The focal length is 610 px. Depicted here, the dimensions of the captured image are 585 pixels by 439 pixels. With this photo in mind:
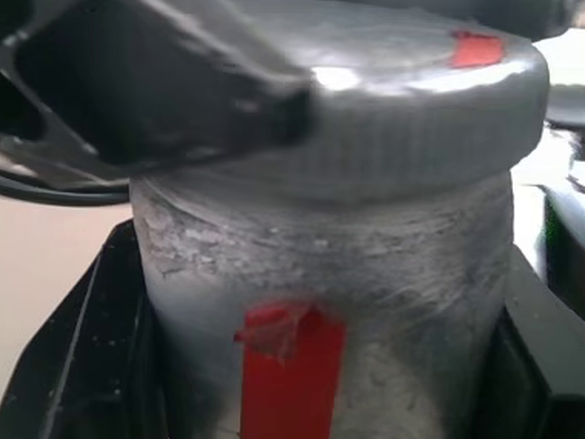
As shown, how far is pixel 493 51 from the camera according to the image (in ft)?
0.209

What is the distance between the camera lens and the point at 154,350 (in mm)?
70

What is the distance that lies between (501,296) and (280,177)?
0.100ft

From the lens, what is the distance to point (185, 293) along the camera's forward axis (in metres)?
0.063

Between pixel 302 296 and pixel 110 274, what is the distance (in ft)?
0.086

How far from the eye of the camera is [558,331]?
6.9 centimetres

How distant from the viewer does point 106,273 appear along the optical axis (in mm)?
72

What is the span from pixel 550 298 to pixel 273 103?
4.3 centimetres

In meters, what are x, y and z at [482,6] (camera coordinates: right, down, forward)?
(0.022, -0.025, 0.072)

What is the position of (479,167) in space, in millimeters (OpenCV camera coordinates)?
(17, -5, 58)

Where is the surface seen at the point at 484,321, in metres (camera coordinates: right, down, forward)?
(0.020, 0.011, 0.068)

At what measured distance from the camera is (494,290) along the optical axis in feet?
0.222

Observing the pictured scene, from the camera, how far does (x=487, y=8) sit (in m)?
0.072

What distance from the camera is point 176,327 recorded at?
0.215ft

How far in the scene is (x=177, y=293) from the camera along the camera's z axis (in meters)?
0.063
